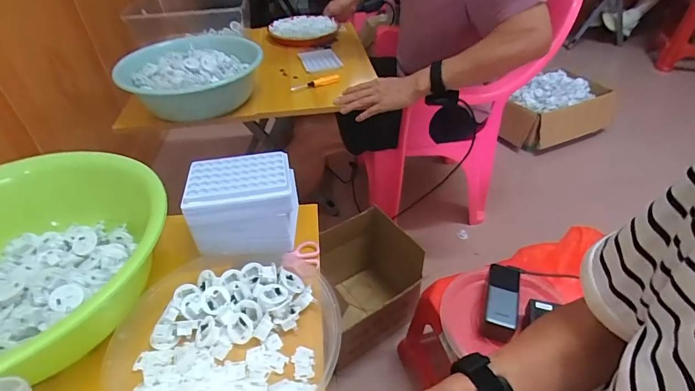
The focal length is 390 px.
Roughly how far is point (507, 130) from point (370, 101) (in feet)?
2.845

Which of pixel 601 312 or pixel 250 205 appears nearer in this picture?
pixel 601 312

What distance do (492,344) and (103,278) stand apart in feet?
1.960

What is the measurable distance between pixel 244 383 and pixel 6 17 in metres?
0.985

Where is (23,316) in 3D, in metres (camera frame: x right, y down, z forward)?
(-0.353, 0.132, 0.422)

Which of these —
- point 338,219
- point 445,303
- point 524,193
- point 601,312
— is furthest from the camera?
point 524,193

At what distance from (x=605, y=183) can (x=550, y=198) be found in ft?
0.872

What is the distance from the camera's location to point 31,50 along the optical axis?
0.921 meters

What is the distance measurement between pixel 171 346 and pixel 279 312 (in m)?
0.122

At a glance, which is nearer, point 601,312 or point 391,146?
point 601,312

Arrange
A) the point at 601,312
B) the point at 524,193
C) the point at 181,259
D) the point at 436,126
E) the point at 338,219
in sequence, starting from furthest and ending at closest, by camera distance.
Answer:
the point at 524,193, the point at 338,219, the point at 436,126, the point at 181,259, the point at 601,312

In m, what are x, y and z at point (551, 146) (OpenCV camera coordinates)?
(0.818, -0.195, 1.552)

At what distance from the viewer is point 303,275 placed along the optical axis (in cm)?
50.1

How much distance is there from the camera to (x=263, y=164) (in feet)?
1.667

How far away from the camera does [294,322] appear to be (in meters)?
0.434

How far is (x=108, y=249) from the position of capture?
0.511m

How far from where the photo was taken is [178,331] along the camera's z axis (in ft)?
1.413

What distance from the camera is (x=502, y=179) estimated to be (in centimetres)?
142.0

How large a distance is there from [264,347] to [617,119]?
172.5 centimetres

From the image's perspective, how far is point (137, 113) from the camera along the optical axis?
2.467 ft

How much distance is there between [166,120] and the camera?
78.7cm

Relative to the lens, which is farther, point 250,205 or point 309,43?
point 309,43

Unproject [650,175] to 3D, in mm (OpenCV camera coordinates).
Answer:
(1217, -79, 1556)
